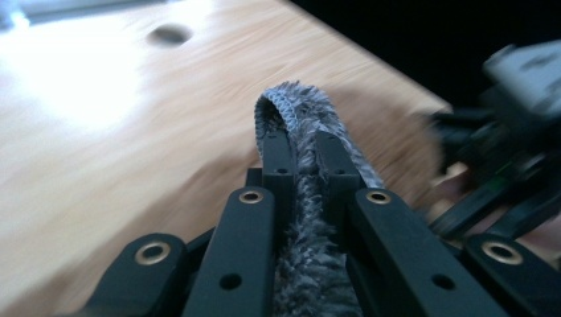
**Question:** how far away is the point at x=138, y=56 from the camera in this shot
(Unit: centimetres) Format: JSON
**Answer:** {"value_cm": 35.9}

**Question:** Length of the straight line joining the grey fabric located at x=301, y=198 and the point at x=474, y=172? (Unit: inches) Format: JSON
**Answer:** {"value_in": 6.4}

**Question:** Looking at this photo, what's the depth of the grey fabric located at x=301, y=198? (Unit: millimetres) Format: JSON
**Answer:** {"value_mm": 98}

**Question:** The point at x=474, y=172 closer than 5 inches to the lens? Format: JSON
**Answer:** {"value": false}

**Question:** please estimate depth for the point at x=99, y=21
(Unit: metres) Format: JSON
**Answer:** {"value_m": 0.387}

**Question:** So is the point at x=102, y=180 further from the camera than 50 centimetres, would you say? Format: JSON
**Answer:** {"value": false}

